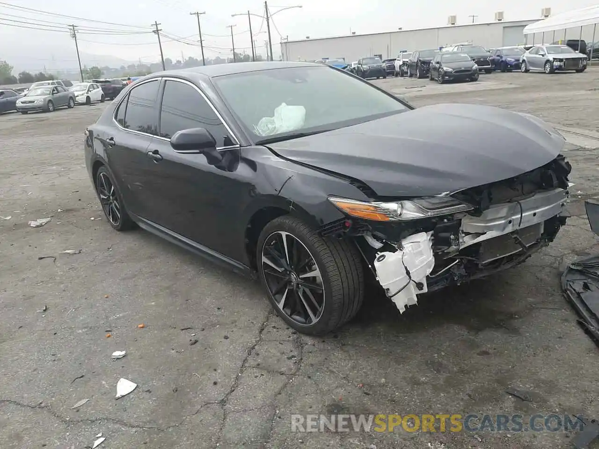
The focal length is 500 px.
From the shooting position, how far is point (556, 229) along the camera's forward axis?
3.29m

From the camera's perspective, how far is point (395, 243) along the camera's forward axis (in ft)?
8.68

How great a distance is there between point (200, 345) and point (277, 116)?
1.68 meters

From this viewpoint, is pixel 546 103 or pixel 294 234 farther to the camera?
pixel 546 103

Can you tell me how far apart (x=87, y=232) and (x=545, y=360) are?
16.2 ft

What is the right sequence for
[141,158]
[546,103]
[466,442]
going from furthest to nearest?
1. [546,103]
2. [141,158]
3. [466,442]

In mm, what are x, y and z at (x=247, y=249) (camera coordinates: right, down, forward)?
(-365, 172, 3496)

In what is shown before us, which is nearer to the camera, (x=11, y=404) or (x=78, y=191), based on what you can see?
(x=11, y=404)

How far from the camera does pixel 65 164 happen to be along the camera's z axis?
34.5 ft

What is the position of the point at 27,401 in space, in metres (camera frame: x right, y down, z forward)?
(-1.54, 1.01, 2.84)

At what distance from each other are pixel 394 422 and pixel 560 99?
14.8 metres

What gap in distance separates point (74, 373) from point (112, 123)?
2.83m

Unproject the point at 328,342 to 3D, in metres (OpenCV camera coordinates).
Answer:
(0.18, 0.74, 3.13)

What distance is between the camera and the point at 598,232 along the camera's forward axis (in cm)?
336

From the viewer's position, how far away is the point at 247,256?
3521 millimetres

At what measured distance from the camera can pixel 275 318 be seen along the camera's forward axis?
3502 millimetres

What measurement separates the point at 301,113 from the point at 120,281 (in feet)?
7.13

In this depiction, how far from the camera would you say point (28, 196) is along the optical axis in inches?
308

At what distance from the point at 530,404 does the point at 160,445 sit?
1.82 metres

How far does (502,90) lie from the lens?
18.6 meters

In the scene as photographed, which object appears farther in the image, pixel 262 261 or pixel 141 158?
pixel 141 158

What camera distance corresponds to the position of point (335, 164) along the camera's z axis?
2.84 metres

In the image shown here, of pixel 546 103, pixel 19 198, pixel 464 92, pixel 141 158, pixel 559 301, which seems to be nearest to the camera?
pixel 559 301
